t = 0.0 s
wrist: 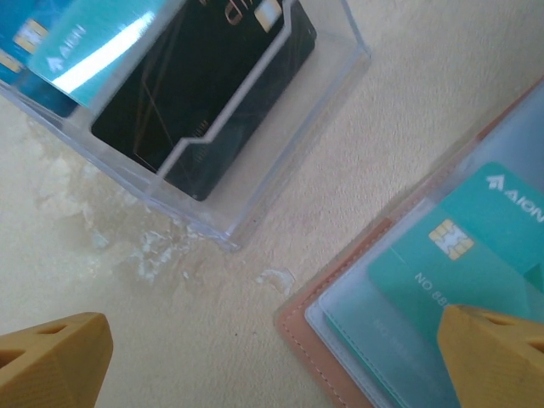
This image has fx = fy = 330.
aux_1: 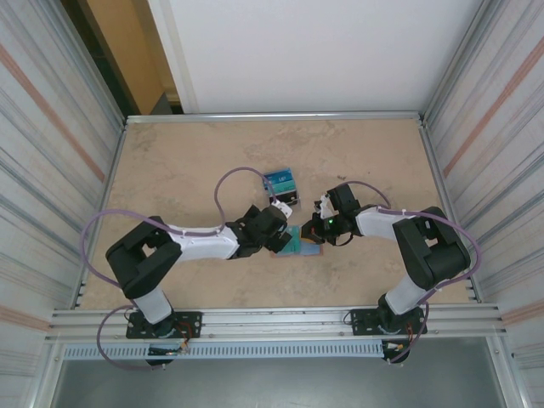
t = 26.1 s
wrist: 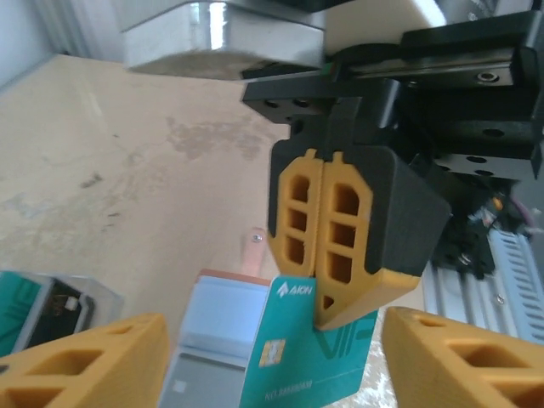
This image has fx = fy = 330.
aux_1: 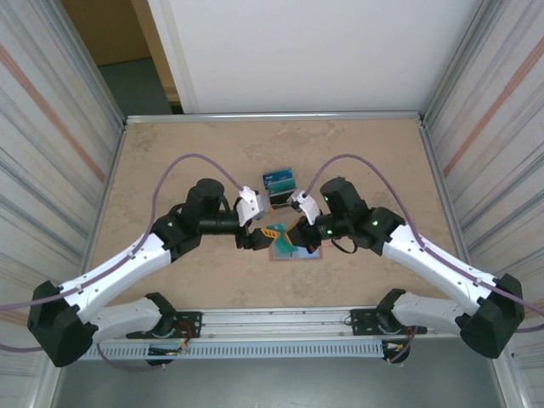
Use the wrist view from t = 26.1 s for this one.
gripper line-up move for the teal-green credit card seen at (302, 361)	1.2cm right, 3.5cm down
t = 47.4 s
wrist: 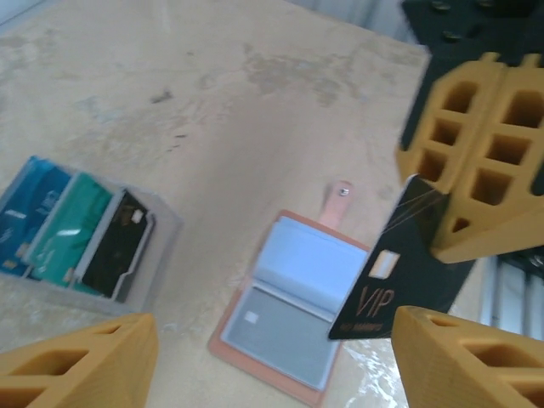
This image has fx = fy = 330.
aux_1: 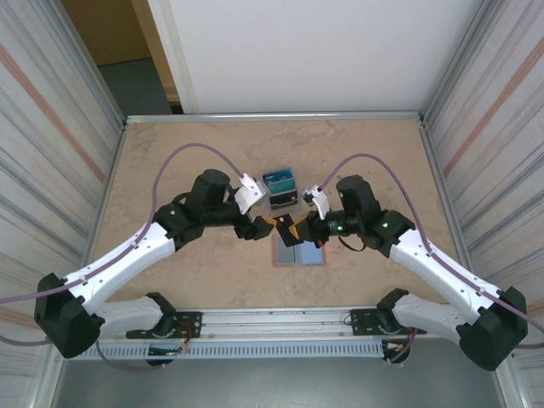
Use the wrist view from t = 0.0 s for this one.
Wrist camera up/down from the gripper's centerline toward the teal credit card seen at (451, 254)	Up
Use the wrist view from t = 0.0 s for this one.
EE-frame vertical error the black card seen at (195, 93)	5.5cm up
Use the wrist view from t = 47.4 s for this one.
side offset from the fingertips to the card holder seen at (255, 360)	1.3cm left
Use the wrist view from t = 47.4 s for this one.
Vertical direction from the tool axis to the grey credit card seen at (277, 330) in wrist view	Down
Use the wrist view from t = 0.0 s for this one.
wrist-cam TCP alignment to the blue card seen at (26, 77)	9.5cm left, 6.0cm up
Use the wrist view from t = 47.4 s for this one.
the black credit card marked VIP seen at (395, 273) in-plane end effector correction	4.0cm right, 0.5cm up
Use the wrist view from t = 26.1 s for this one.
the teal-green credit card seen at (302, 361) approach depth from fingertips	1.5cm
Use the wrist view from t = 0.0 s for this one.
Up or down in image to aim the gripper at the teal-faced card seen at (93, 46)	Up
